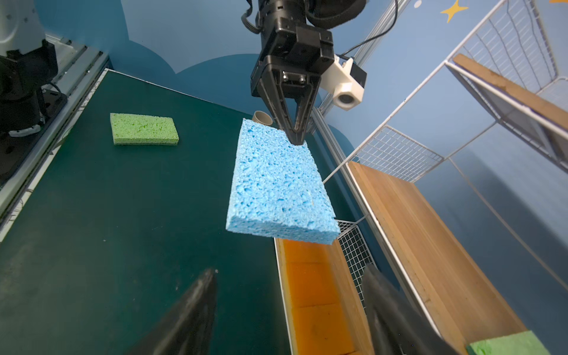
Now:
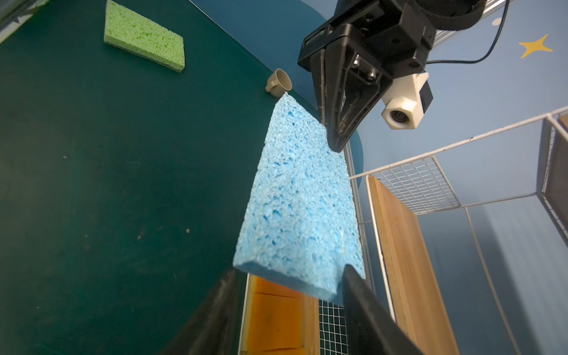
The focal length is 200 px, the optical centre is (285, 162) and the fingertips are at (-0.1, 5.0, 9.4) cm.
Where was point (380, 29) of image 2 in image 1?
[290, 49]
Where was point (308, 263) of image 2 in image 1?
[279, 213]
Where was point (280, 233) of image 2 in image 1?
[253, 200]
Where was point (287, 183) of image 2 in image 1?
[253, 172]
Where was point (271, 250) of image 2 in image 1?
[246, 209]
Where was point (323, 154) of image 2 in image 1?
[285, 149]
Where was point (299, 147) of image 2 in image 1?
[261, 149]
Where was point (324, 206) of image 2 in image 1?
[289, 179]
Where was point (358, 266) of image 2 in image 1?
[327, 210]
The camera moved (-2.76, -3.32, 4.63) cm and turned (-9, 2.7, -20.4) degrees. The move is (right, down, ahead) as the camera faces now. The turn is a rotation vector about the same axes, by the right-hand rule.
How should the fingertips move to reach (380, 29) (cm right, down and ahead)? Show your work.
Same point in image 1: (290, 49)
Lens distortion: small, but non-square pixels can throw off triangulation
Estimated depth ≈ 14.9 cm
Right of the camera ≈ 7.1 cm
Down from the camera ≈ -9.2 cm
From the fingertips = (right, down, depth) − fingertips = (7.1, -9.2, 14.9) − (-0.1, 5.0, 9.4) = (7.2, -14.2, 5.5) cm
Between the fingers? no
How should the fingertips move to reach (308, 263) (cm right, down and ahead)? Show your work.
Same point in image 1: (279, 213)
Lens distortion: small
With the camera's turn undone = (279, 213) rotated by (9, -2.7, 20.4) degrees = (258, 175)
Parallax in y = 175 − 263 = -88 px
Pixels from centre = 175 − 162 = 13 px
Depth = (focal length × move down − pixels from centre × move ahead) ÷ parallax = (200 × (-3.32) − 13 × 4.63) ÷ (-88) = (-664 − 60.19) ÷ (-88) = -724.19 ÷ (-88) = 8.2 cm
Right of the camera ≈ 1.0 cm
Down from the camera ≈ 3.9 cm
From the fingertips = (right, down, depth) − fingertips = (1.0, 3.9, 8.2) − (-0.1, 5.0, 9.4) = (1.1, -1.1, -1.2) cm
Between the fingers? maybe
